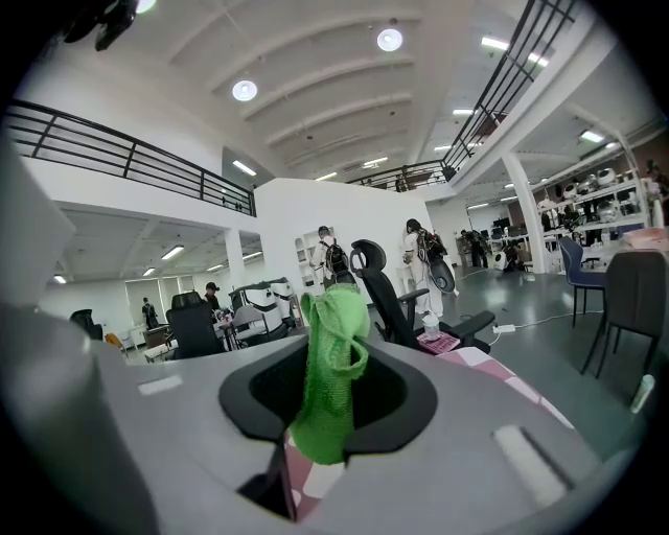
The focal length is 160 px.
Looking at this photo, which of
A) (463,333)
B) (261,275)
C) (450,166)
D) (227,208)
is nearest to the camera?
(463,333)

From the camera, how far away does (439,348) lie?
737mm

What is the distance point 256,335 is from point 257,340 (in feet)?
0.25

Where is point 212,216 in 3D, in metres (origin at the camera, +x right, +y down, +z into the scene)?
(-2.338, -0.852, 2.567)

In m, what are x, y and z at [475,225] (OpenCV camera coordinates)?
(5.410, -1.354, 4.735)

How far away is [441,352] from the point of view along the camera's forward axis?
0.70 m

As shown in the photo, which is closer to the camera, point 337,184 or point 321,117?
point 337,184

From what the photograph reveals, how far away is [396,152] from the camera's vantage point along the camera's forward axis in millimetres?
6628

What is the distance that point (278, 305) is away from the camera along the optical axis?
295.3cm

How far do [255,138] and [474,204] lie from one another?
8.43 metres

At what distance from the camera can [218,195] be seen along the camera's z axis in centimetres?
308.3

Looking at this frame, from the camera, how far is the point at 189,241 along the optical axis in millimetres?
3314

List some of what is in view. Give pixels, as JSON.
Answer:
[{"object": "green cloth", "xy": [331, 367]}]

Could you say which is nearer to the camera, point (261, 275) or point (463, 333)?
point (463, 333)

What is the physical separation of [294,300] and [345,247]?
5.007 feet

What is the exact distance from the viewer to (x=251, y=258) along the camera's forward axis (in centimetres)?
611.0

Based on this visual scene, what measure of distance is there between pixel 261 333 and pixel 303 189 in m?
3.17

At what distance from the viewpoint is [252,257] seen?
6.10 meters
